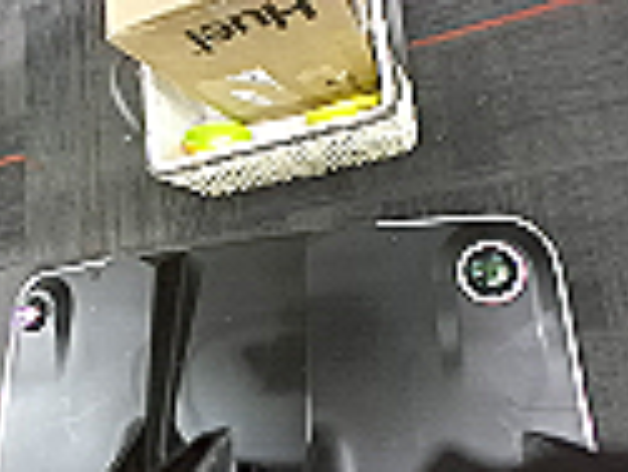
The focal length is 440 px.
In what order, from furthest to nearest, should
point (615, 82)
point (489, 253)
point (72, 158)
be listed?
point (72, 158) → point (615, 82) → point (489, 253)

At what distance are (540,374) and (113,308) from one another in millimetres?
457

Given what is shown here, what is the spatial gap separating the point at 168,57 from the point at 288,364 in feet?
1.290

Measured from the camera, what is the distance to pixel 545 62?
0.645m

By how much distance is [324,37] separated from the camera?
53.1cm

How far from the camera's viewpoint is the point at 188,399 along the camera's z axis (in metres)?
0.500

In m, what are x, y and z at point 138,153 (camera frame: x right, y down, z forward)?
(-0.353, -0.166, 0.877)

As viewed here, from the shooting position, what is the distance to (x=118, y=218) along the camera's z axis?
0.876 meters

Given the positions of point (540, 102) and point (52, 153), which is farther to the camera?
point (52, 153)

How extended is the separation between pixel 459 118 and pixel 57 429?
69.3 centimetres

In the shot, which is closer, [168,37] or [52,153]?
[168,37]

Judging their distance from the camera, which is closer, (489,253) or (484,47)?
(489,253)

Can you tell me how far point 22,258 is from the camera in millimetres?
951

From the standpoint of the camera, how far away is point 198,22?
0.476m

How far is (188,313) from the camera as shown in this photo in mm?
530

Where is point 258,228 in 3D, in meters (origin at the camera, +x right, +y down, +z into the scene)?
(-0.097, -0.013, 0.772)

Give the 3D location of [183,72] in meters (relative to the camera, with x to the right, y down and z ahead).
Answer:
(-0.172, -0.215, 0.577)

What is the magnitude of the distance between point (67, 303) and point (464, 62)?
664 mm

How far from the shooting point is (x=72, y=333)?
0.536 metres

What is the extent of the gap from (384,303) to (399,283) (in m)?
0.023

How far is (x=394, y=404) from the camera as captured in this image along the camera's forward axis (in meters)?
0.395

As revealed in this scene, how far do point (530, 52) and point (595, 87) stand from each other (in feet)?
0.342

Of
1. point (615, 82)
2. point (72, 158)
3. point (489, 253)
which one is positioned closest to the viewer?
point (489, 253)
